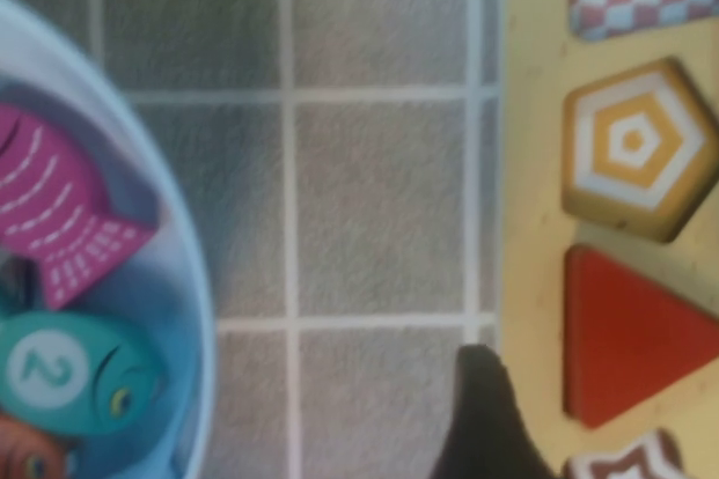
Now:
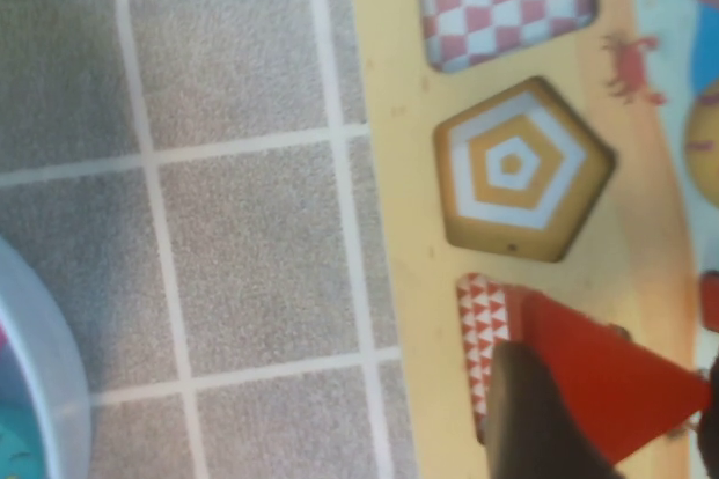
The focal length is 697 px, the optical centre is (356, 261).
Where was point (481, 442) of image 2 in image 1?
[568, 414]
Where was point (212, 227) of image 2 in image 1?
[339, 171]
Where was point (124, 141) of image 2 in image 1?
[266, 75]
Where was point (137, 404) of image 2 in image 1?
[241, 335]
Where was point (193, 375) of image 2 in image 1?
[300, 314]
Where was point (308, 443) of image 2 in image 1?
[401, 396]
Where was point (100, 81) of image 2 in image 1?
[251, 12]
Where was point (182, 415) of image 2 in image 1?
[283, 352]
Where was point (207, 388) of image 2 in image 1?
[311, 329]
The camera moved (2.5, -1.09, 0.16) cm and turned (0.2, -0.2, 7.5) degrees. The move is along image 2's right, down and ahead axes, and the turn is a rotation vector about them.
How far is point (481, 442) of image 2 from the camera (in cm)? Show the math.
In image 1: (568, 414)
Lens distortion: small
Corrected for the turn = (568, 414) rotated by (-0.2, 0.2, -7.5) degrees = (589, 388)
Parallax in x = 589 - 481 = 108 px
Pixels from centre = 589 - 356 = 233 px
Depth = (focal length · move right - pixels from centre · move ahead) / parallax = (697 · 2.5 - 233 · 0.16) / 108 = (1742.5 - 37.28) / 108 = 1705.22 / 108 = 15.8 cm
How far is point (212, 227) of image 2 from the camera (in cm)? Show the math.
In image 1: (339, 171)
Lens distortion: small
Corrected for the turn = (339, 171) rotated by (-0.2, 0.2, -7.5) degrees = (330, 176)
Parallax in x = 330 - 212 = 118 px
Pixels from centre = 330 - 356 = -26 px
Depth = (focal length · move right - pixels from centre · move ahead) / parallax = (697 · 2.5 - (-26) · 0.16) / 118 = (1742.5 - (-4.16)) / 118 = 1746.66 / 118 = 14.8 cm
